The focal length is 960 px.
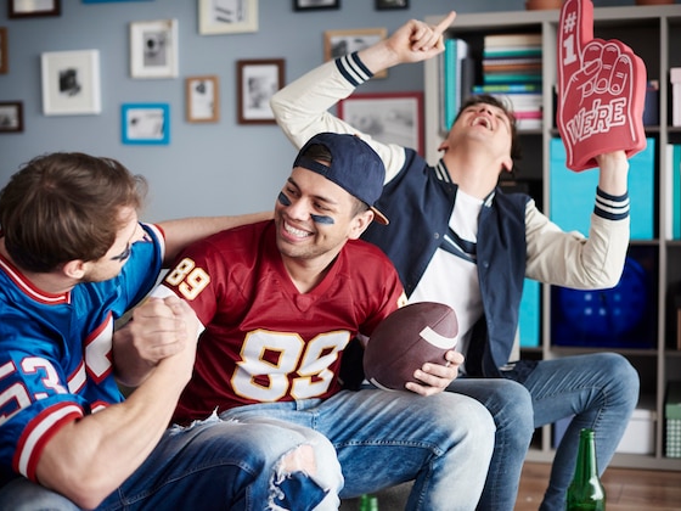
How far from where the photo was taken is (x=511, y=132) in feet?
9.63

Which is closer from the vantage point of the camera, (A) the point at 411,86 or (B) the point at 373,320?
(B) the point at 373,320

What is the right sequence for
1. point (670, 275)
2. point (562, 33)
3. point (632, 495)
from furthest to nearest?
1. point (670, 275)
2. point (632, 495)
3. point (562, 33)

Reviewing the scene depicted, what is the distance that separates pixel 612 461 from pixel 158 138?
256cm

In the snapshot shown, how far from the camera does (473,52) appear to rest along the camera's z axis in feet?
13.6

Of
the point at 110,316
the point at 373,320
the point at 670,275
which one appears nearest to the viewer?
the point at 110,316

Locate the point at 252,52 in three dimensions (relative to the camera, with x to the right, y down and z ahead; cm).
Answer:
(-42, -96, 454)

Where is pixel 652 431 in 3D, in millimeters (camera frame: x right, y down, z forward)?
(1237, 697, 3809)

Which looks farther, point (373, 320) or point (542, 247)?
point (542, 247)

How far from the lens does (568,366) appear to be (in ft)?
8.69

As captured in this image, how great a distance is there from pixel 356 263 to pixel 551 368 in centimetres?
77

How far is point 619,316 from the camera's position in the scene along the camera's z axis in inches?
150

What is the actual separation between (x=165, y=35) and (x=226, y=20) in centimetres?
32

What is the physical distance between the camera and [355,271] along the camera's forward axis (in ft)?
7.23

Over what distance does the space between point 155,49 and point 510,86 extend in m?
1.80

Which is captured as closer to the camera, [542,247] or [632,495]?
[542,247]

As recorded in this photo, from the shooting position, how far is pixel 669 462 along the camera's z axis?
377 cm

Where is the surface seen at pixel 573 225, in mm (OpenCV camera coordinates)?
(912, -117, 3761)

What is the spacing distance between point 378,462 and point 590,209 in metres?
1.97

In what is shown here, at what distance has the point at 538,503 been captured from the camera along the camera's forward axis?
3294 mm

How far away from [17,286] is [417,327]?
82cm

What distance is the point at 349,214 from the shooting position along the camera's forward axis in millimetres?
2103

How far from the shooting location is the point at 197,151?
4677 millimetres
